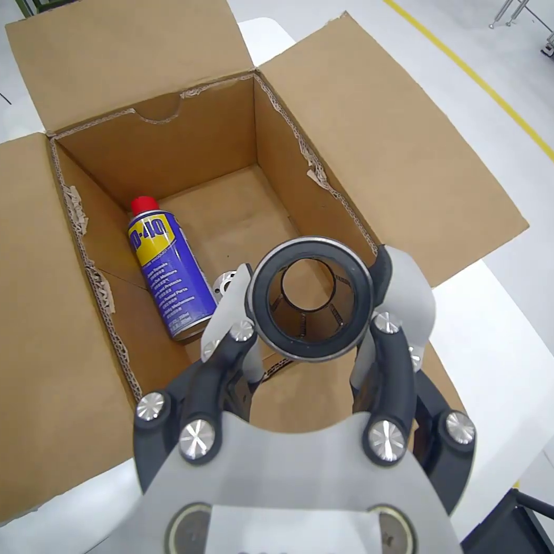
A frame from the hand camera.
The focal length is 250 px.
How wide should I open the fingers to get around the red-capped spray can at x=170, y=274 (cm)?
6.1 centimetres
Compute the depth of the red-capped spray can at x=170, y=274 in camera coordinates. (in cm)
29.1 centimetres
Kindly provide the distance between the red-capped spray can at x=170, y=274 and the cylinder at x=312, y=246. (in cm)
24.6 centimetres
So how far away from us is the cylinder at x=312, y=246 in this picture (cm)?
10.2 centimetres
